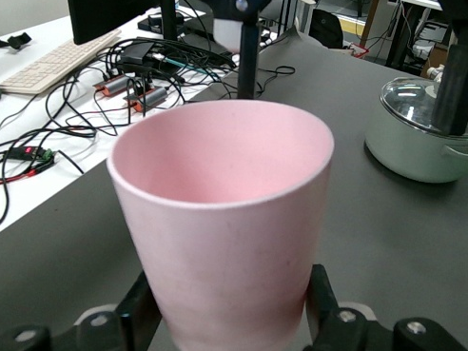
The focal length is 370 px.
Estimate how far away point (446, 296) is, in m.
0.591
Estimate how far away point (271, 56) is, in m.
1.218
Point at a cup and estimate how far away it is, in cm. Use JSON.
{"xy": [220, 181], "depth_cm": 15.4}
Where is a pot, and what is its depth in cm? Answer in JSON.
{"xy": [401, 138], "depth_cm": 75.1}
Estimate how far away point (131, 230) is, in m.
0.110
